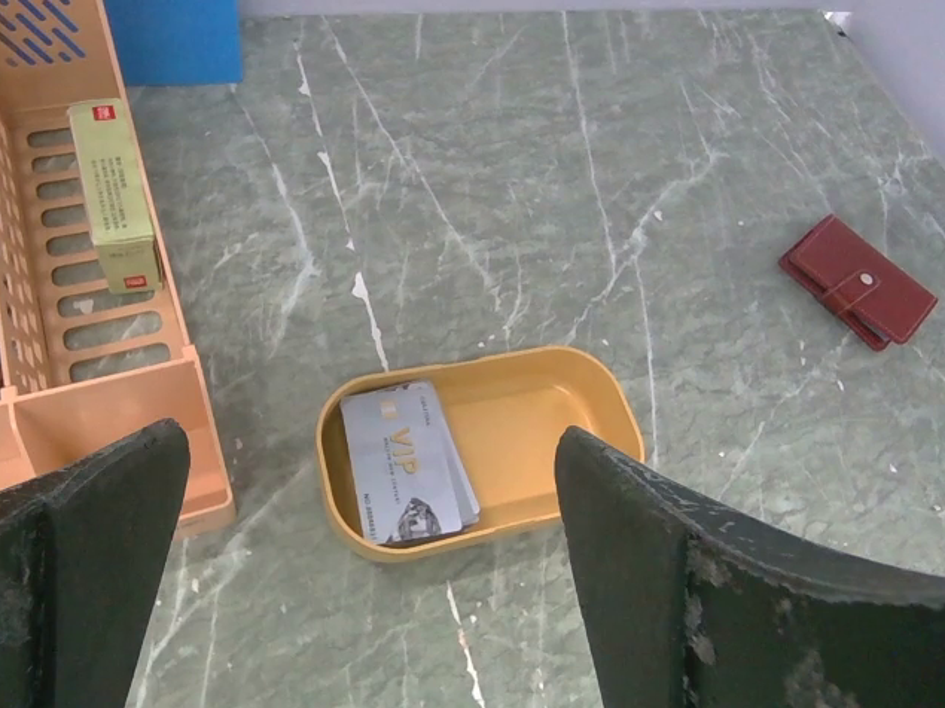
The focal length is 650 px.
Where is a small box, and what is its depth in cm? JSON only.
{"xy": [122, 234], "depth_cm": 36.5}
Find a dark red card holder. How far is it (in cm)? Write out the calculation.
Location: (863, 289)
Endpoints: (805, 236), (914, 331)
Size in pixels = √((914 - 805)² + (331 - 236)²) = 145 px
Physical size ≈ 10.7 cm
Distance from the camera = focal length · physical size / size in pixels = 650 · 10.7 / 145 = 48.0 cm
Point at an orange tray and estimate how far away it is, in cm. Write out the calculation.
Location: (517, 394)
Endpoints: (322, 480), (635, 424)
Size in pixels = √((635 - 322)² + (480 - 424)²) = 318 px
Physical size ≈ 19.1 cm
Distance from the camera = focal length · physical size / size in pixels = 650 · 19.1 / 318 = 39.0 cm
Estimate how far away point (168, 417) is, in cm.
34.9
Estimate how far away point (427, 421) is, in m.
0.374
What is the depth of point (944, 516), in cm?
44.3
